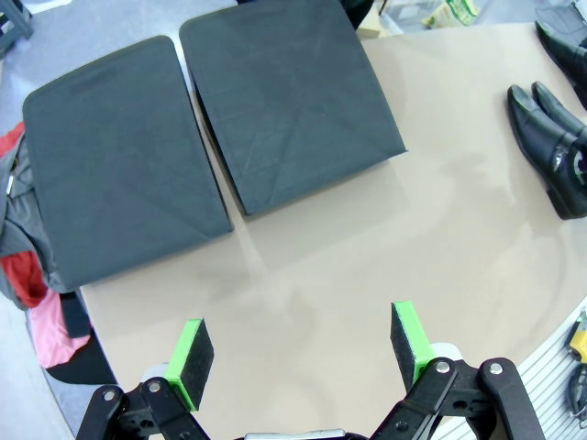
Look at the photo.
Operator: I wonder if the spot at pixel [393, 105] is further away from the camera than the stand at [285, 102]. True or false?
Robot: True
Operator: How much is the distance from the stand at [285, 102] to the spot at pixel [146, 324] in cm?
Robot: About 32.1 centimetres apart.
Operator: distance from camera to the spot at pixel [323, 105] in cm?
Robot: Looks like 37.4 centimetres.
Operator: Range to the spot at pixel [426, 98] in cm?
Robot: Depth: 49.0 centimetres.
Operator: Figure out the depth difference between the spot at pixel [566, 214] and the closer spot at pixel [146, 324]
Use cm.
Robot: 8.0 centimetres farther.
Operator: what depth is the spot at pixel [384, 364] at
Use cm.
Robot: Maybe 40.1 centimetres.
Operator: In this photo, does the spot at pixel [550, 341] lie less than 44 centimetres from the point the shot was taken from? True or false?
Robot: False
